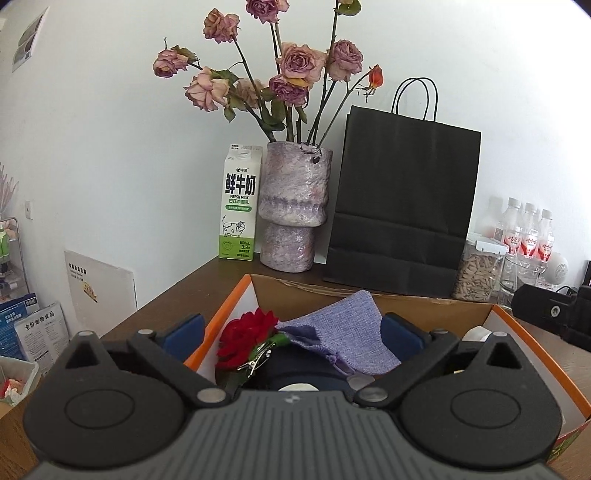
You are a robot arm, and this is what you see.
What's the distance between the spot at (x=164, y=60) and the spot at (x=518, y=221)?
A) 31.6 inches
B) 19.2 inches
A
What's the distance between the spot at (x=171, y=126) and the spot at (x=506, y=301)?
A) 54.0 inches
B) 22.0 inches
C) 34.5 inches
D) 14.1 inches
C
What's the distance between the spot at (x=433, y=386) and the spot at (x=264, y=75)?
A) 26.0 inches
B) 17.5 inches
A
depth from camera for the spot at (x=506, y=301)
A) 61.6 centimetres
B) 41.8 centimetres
B
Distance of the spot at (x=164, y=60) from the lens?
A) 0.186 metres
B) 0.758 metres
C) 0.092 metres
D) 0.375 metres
D
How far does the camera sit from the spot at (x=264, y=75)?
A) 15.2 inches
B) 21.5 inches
B
